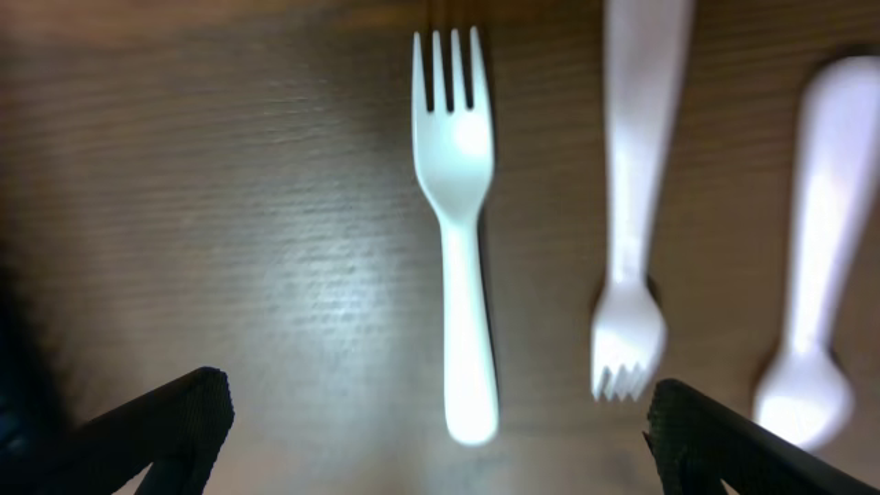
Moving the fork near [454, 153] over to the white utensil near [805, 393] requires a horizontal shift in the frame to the right.
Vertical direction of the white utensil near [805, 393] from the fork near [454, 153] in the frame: down
